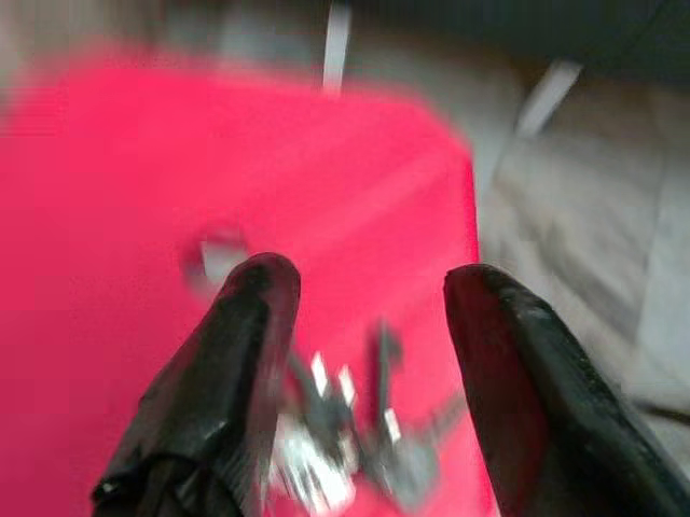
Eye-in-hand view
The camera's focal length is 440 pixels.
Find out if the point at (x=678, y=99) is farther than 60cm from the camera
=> yes
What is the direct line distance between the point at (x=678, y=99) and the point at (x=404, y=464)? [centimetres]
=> around 111.7cm
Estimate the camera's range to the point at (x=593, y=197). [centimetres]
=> around 82.7cm
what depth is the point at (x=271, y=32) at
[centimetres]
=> around 90.0cm
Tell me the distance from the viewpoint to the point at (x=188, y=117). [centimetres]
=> around 24.1cm
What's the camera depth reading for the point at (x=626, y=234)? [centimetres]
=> around 80.5cm
